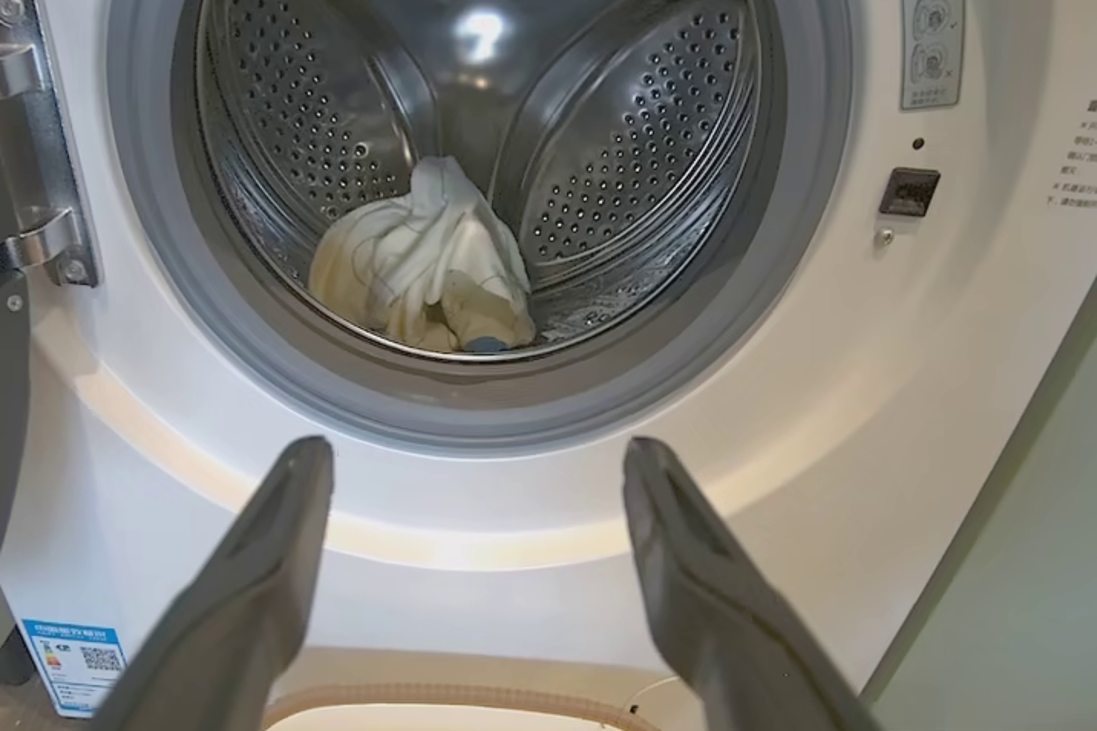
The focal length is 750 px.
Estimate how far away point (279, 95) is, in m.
0.403
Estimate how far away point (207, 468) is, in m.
0.446
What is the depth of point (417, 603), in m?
0.488
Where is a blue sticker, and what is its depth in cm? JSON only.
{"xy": [78, 652], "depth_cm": 54.1}
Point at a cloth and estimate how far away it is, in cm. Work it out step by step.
Pixel: (419, 268)
Edges: (373, 328), (504, 225)
Apparent size = √((504 - 373)² + (328 - 225)²) = 167 px
True size ≈ 10.4 cm
Distance from the camera = focal length × true size / apparent size = 750 × 10.4 / 167 = 46.7 cm
